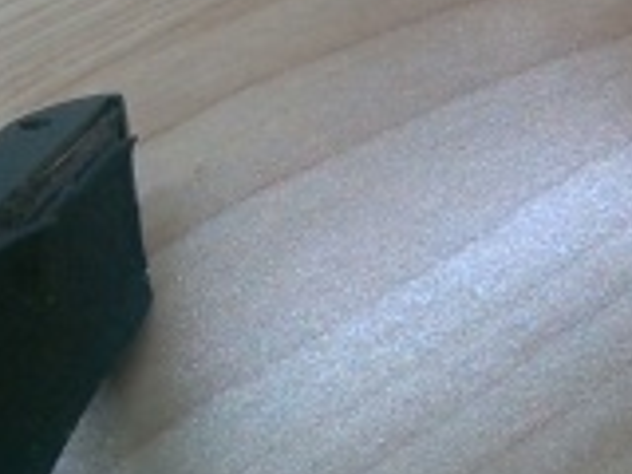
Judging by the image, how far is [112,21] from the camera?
12.2 cm

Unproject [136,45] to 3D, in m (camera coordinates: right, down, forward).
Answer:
(-0.025, -0.027, 0.121)

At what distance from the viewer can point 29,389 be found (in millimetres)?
77

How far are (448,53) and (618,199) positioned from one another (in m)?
0.031

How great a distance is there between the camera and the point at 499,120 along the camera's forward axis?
11.3 cm

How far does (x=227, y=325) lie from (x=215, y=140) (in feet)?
0.082

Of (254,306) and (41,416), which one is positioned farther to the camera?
(254,306)

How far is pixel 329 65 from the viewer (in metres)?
0.118

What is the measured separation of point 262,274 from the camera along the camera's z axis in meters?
0.109

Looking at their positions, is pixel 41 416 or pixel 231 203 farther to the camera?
pixel 231 203

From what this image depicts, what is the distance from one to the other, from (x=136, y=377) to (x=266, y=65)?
0.144 feet

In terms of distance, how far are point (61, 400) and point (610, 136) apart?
74mm

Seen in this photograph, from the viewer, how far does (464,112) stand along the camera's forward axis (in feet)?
0.373

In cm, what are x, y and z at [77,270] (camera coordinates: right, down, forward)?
(-2.2, 0.3, 8.4)

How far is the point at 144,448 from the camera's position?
0.104 metres

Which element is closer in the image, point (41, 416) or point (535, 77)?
point (41, 416)

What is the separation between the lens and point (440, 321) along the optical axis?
105mm

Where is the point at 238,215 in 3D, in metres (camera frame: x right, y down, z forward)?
(-0.009, -0.003, 0.112)

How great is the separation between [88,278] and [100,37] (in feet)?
0.158

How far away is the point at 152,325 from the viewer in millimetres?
109

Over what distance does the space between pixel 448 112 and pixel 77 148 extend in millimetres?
50
